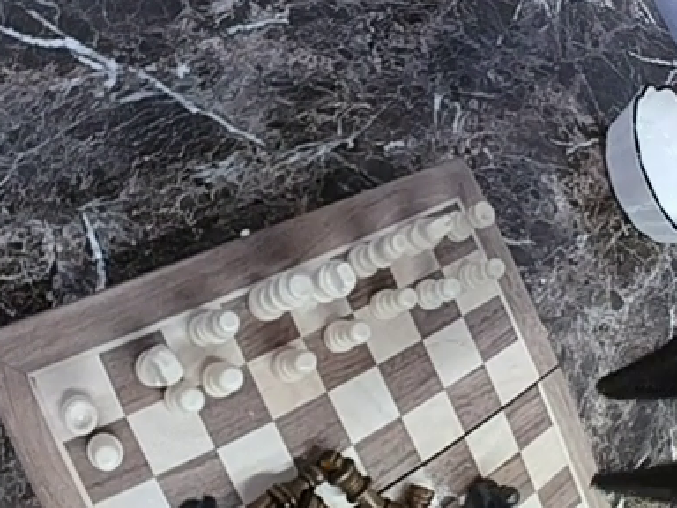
Now find how far the surface at 348,403 is from the surface at 348,410. Use cm.
Answer: 0.4 cm
So how far away from us is the surface at 348,403 in this picture?
1: 29.3 cm
2: 41.6 cm
3: 59.0 cm
Answer: 1: 29.3 cm
Work out how far the surface at 215,189 is from the camera's viewpoint.
1: 31.6 cm
2: 17.8 cm
3: 56.1 cm
Answer: 1: 31.6 cm
Please determine whether the surface at 235,173 is closer to the camera than the surface at 614,297.
1: No
2: Yes
Answer: 2: Yes
Please report the distance between the lens and the surface at 348,410.
1: 16.0 cm
2: 97.3 cm
3: 53.3 cm
4: 29.2 cm
Answer: 4: 29.2 cm
Please report the distance between the lens and the surface at 196,387.
1: 47.6 cm
2: 26.3 cm
Answer: 2: 26.3 cm
